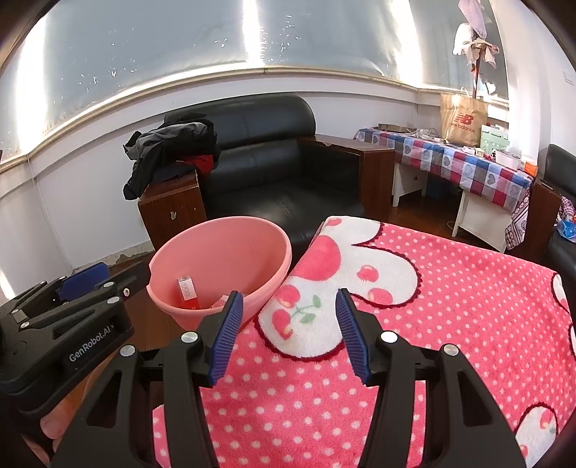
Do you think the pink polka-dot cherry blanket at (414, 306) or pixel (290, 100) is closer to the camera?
pink polka-dot cherry blanket at (414, 306)
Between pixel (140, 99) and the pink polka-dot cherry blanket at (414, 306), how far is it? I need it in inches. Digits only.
54.2
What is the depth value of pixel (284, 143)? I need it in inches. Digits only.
42.6
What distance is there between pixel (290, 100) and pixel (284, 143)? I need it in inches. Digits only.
11.3
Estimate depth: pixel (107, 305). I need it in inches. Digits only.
2.8
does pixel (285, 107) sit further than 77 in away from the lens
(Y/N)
N.
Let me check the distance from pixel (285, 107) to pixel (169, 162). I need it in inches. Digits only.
28.5
